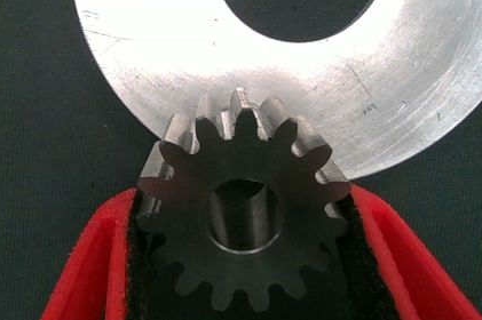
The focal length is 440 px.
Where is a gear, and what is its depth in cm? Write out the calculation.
Location: (268, 216)
Edges: (147, 161), (335, 242)
Size in pixels = √((335 - 147)² + (242 - 161)²) = 205 px
True size ≈ 4.0 cm
Depth = focal length · true size / size in pixels = 440 · 4.0 / 205 = 8.6 cm
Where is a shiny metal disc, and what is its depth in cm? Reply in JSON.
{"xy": [382, 87], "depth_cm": 13.3}
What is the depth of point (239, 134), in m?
0.080
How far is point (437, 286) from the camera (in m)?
0.067
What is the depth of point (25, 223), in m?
0.148
